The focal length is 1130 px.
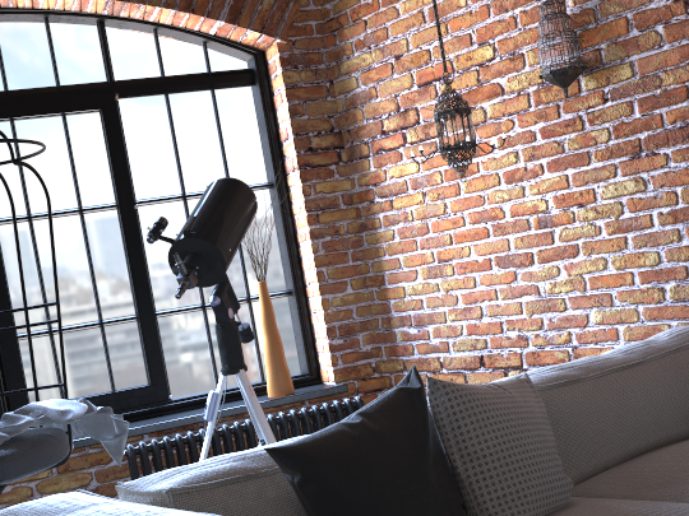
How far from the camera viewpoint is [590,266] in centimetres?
420

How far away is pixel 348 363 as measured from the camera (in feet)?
17.3

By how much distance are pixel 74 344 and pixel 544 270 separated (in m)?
38.9

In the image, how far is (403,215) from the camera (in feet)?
16.5

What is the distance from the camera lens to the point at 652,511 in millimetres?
2451

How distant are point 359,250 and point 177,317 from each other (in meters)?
37.7

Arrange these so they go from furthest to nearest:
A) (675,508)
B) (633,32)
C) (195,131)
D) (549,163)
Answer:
(195,131) > (549,163) > (633,32) > (675,508)

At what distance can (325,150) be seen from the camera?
5296mm

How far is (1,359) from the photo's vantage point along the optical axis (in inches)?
199

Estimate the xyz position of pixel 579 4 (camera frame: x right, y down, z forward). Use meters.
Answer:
(0.85, -0.92, 4.10)

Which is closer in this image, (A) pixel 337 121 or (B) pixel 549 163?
(B) pixel 549 163

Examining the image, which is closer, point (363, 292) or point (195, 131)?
point (363, 292)

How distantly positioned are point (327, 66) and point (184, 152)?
3791cm

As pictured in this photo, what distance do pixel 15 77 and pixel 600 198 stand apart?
40.2 meters

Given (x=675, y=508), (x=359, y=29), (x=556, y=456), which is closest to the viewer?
(x=675, y=508)

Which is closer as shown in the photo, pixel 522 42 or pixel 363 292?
pixel 522 42

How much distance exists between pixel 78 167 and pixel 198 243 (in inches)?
1541

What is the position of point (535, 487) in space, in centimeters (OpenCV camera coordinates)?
(43, 52, 251)

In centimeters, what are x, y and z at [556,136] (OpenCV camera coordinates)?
(80, -46, 426)

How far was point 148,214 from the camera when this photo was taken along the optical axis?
139 ft

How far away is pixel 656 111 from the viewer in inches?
153

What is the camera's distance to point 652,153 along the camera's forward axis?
392 cm

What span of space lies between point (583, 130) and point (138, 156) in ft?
129
